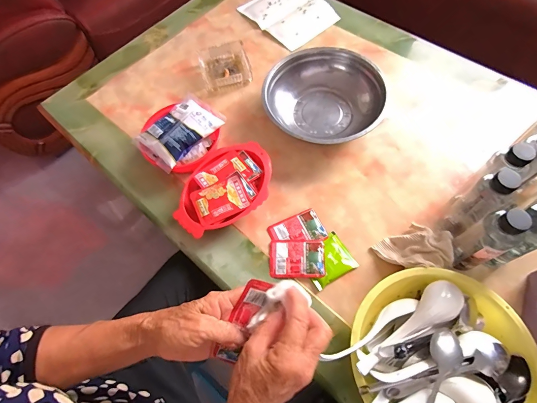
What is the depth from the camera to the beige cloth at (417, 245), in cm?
54.8
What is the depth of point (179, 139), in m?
0.65
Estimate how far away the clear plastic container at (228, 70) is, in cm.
79.2
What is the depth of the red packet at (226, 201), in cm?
59.9
